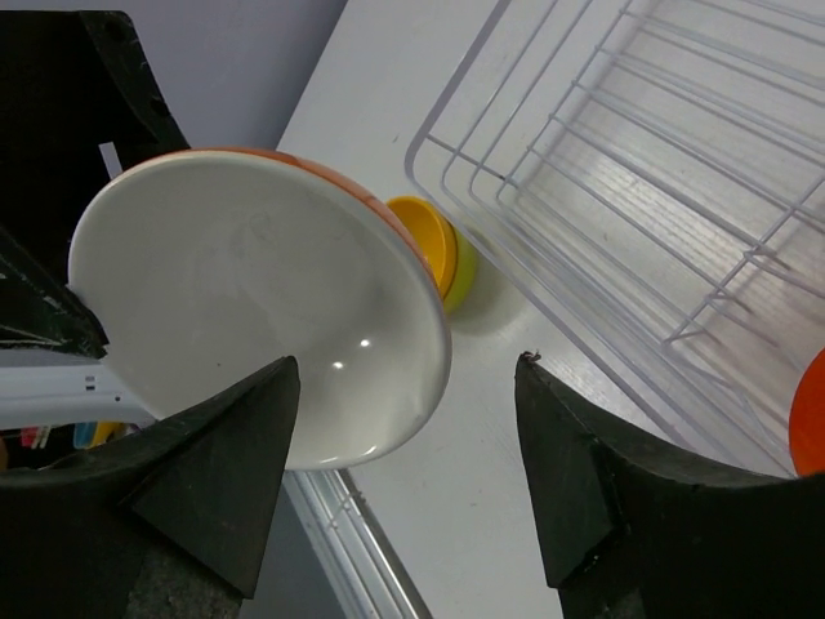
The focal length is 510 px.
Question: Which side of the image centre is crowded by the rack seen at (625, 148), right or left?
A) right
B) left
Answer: A) right

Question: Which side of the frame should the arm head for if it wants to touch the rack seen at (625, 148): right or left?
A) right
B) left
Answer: A) right

